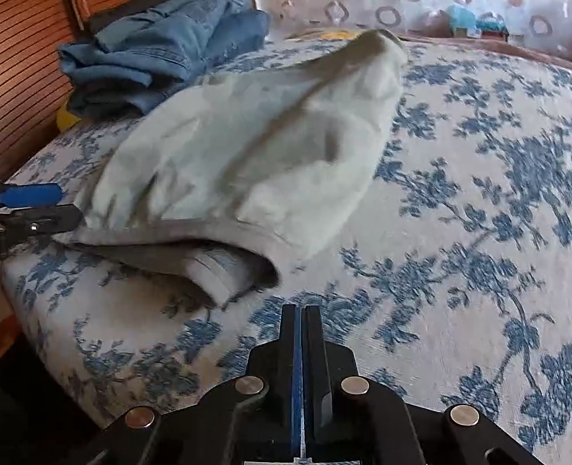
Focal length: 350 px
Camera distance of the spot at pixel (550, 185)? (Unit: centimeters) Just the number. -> 17.9
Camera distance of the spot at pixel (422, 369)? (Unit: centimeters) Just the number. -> 12.6
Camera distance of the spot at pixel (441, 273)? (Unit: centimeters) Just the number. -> 15.5
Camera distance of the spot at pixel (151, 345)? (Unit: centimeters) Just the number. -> 15.6
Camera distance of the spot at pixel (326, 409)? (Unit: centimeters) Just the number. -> 7.2
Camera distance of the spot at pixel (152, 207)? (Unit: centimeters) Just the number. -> 21.2
